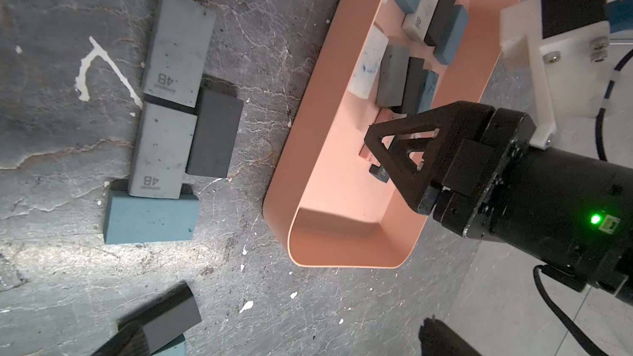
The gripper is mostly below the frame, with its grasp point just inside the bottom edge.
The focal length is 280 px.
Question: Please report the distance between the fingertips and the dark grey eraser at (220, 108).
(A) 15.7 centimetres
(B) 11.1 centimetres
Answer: B

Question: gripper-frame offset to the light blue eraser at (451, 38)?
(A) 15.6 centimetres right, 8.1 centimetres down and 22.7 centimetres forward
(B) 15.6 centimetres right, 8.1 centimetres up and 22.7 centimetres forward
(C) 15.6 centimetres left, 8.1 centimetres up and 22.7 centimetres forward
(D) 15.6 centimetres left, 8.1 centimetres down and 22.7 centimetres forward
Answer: B

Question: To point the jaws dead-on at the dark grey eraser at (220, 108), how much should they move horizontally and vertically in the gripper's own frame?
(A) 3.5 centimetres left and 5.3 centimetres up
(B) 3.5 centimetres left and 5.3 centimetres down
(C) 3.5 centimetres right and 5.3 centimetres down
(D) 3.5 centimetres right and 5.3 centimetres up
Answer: A

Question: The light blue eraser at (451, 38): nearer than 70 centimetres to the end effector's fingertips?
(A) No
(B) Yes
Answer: B

